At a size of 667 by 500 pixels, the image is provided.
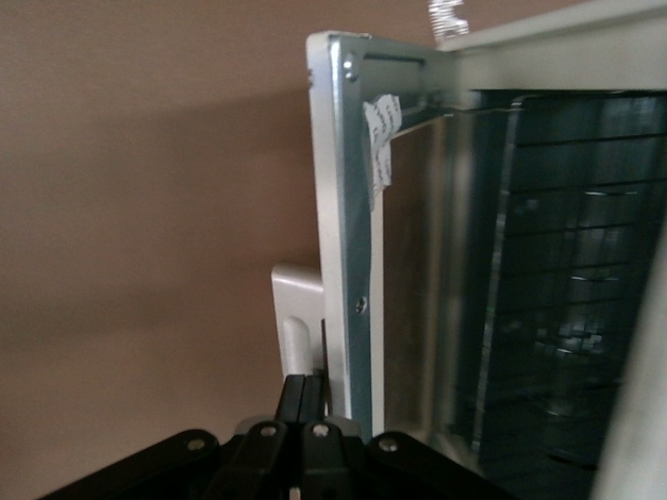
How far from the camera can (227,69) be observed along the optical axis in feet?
0.818

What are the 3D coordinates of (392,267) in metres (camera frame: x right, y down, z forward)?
(0.037, 0.011, 0.259)

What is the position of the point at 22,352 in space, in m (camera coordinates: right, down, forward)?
(-0.221, 0.073, 0.291)

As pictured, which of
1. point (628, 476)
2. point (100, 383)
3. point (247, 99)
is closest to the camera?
point (628, 476)

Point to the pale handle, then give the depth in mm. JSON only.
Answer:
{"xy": [295, 319], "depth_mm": 171}

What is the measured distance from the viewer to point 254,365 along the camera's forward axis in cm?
32.8

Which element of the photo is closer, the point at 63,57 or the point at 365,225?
the point at 365,225

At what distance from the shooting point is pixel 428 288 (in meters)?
0.288

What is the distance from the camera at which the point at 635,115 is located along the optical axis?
0.670 ft

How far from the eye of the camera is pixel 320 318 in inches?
6.18

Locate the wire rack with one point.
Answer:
(566,303)

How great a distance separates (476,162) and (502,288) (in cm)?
8.4

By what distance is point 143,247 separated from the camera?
27.9 cm

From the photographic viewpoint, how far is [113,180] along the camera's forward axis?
261mm

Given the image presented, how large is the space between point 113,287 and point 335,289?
0.717ft

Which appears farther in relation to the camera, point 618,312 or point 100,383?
point 100,383

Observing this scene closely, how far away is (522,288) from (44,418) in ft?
1.188

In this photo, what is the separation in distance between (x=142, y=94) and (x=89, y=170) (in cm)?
5.9

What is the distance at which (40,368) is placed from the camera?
0.298m
